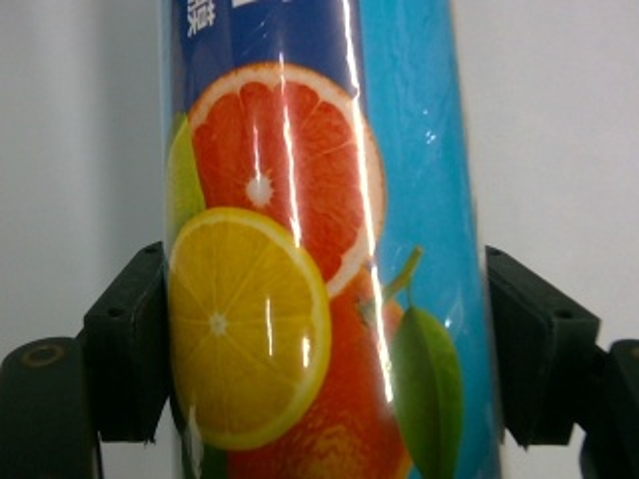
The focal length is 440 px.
In this photo, does the point at (260, 118) lie less than 5.4 centimeters from the point the shot was taken from? True or false?
false
From the point at (380, 210), how far is the roll at pixel (306, 200)? Use centimetres. No need to be exact.
1 centimeter
Say the depth of the roll at pixel (306, 200). Use centimetres. No need to be exact.
7 centimeters
How far is the point at (466, 28) away from the point at (180, 252)? Use centimetres. No need to be exact.
26 centimeters
What distance separates the point at (458, 144) from the camera? Use centimetres. No need to be exact.
8 centimeters
Which sits closer to the camera, the point at (244, 206) or the point at (466, 28), in this frame?
the point at (244, 206)
How far from the point at (260, 118) is the point at (458, 144)? Use centimetres. No need to be exact.
3 centimeters
